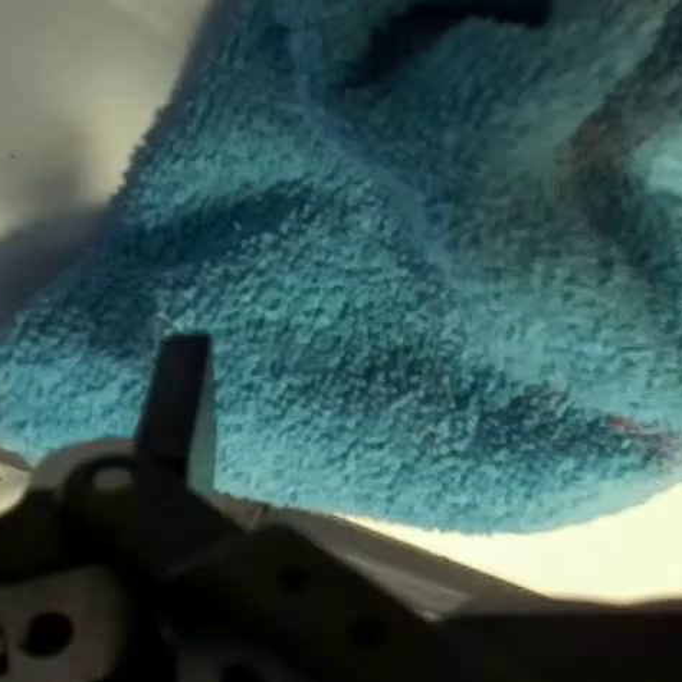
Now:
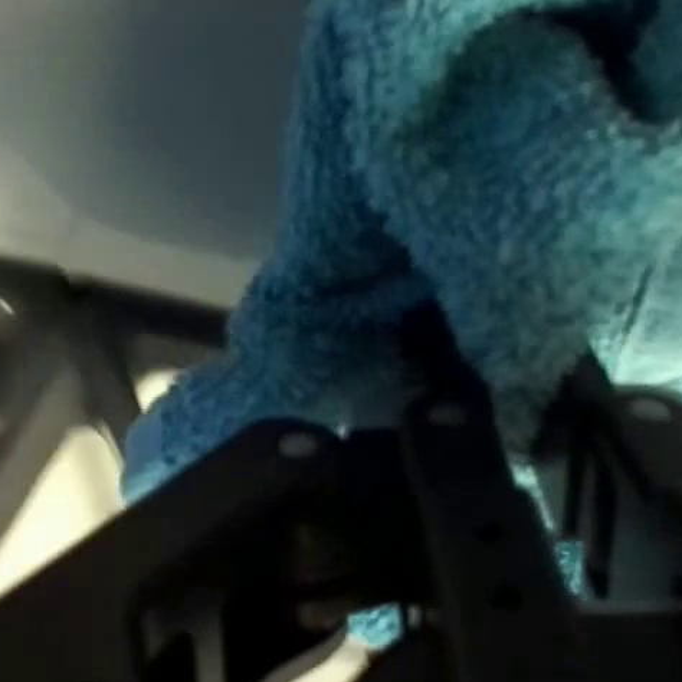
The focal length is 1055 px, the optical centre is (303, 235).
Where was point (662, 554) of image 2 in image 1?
on the gripper
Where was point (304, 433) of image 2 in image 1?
on the gripper
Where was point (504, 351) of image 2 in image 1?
moved
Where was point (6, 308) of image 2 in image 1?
hidden
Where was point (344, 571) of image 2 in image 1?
on the gripper
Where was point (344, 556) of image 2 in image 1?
on the gripper
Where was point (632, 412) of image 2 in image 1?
on the gripper
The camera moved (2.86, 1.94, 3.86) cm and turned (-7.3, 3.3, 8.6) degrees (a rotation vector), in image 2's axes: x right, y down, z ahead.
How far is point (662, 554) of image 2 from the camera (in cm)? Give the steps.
Same point in image 1: it moves with the camera, so can't triangulate
Estimated depth ≈ 10.6 cm
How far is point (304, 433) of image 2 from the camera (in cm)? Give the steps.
Same point in image 1: it moves with the camera, so can't triangulate
Estimated depth ≈ 12.1 cm
